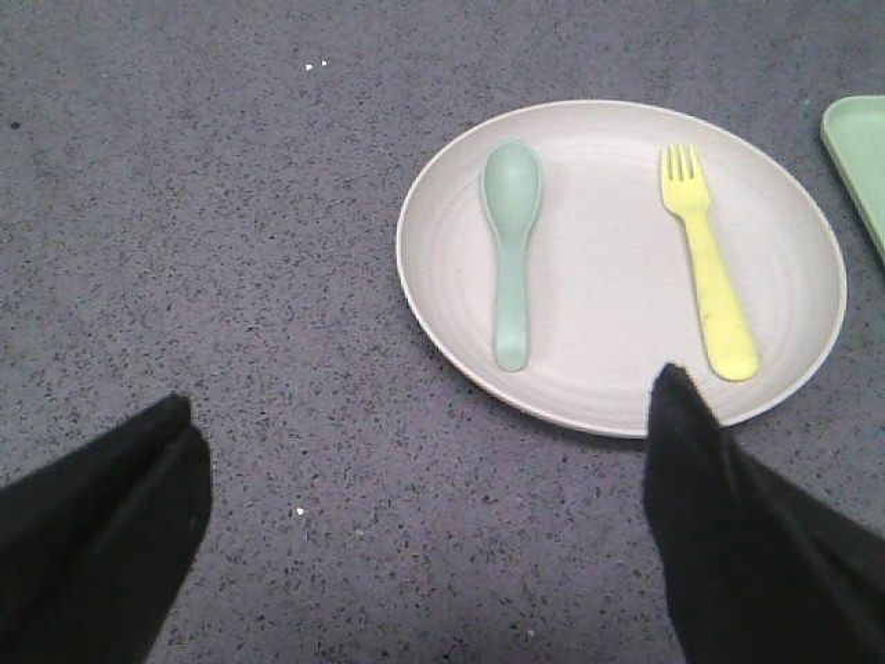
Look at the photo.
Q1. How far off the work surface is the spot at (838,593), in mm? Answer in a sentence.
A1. The spot at (838,593) is 224 millimetres above the work surface.

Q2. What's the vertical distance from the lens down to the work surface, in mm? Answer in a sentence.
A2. The camera is 294 millimetres above the work surface.

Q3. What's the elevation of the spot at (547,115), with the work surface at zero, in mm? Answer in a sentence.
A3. Measured up from the work surface, the spot at (547,115) is at 28 millimetres.

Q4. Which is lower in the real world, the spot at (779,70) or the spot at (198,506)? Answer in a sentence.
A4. Of the spot at (779,70) and the spot at (198,506), the spot at (779,70) is lower.

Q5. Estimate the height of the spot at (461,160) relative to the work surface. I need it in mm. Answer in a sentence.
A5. Relative to the work surface, the height of the spot at (461,160) is 23 millimetres.

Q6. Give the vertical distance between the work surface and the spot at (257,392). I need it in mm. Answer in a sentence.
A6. Measured up from the work surface, the spot at (257,392) is at 0 millimetres.

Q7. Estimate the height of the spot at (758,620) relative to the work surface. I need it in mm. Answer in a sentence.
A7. Measured up from the work surface, the spot at (758,620) is at 210 millimetres.

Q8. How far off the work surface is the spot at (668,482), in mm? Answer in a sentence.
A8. The spot at (668,482) is 199 millimetres above the work surface.

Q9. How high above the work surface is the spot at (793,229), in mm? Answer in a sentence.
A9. The spot at (793,229) is 21 millimetres above the work surface.

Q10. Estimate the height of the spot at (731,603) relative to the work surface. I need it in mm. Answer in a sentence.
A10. The spot at (731,603) is 206 millimetres above the work surface.

